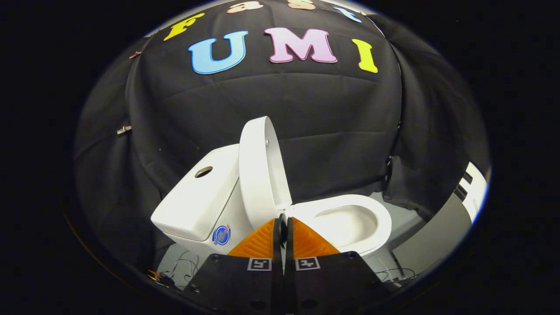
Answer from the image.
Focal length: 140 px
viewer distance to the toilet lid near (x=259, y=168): 144mm.
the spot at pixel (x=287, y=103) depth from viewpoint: 645mm.
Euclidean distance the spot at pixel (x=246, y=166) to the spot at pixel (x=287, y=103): 598mm.
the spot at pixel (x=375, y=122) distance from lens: 753mm.
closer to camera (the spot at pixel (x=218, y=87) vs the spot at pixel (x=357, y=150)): The spot at pixel (x=218, y=87).
